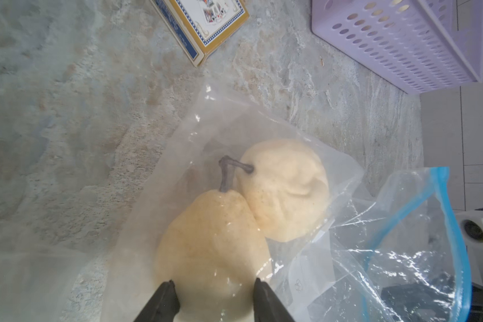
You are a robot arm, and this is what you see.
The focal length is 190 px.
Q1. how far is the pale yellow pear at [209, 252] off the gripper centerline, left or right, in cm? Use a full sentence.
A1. The off-center distance of the pale yellow pear at [209, 252] from the gripper centerline is 0.3 centimeters left.

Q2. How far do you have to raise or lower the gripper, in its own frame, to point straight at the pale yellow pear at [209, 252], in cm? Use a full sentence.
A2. On the wrist cam picture, the pale yellow pear at [209, 252] is away from where the fingers aim, vertically, by 2.0 centimeters up.

